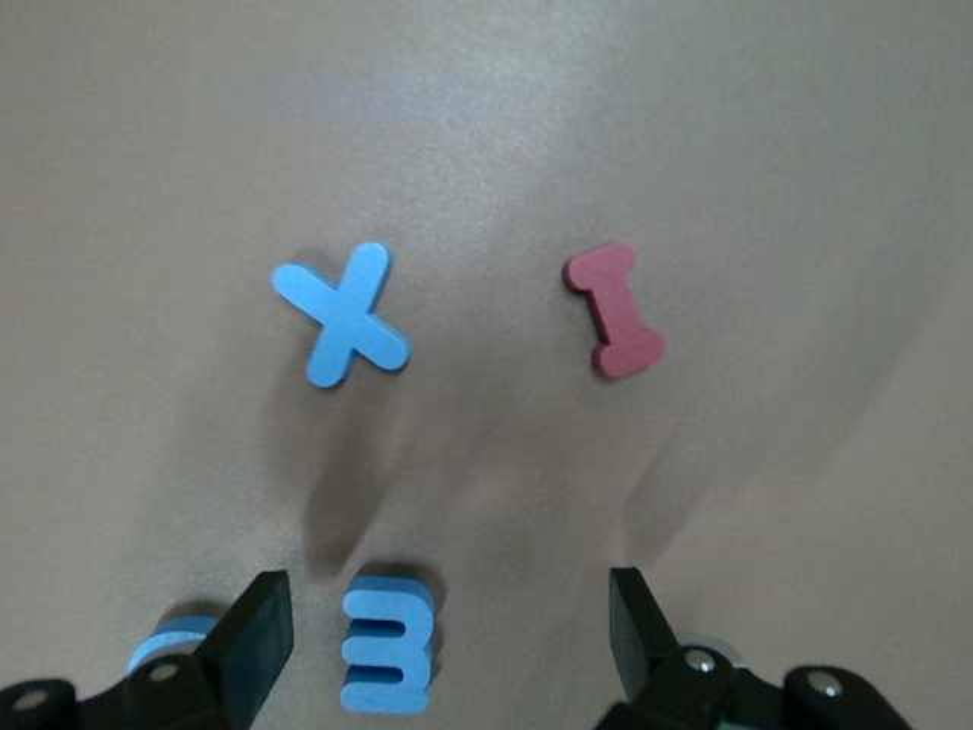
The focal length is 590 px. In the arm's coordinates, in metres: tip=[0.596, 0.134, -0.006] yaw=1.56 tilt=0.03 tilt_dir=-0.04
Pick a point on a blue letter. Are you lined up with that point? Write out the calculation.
Blue letter: at (388, 644)
Spot straight below the gripper: (451, 581)
Error right in the picture ≈ -0.017 m
Error up in the picture ≈ -0.013 m
Picture right, in the arm's axes = (cos(yaw), sin(yaw)) = (cos(1.56), sin(1.56)) = (0.011, 1.000)
Picture up, in the arm's axes = (-sin(yaw), cos(yaw)) = (-1.000, 0.011)
Move = error right × picture right + error up × picture up = -0.017 × (0.011, 1.000) + (-0.013) × (-1.000, 0.011) = (0.013, -0.017) m
New position = tip + move = (0.596, 0.134) + (0.013, -0.017) = (0.609, 0.117) m
Distance to move = √(0.013² + (-0.017)²) = 0.021 m
Lined up (within 0.02 m)? 0.021 ≥ 0.02, so no
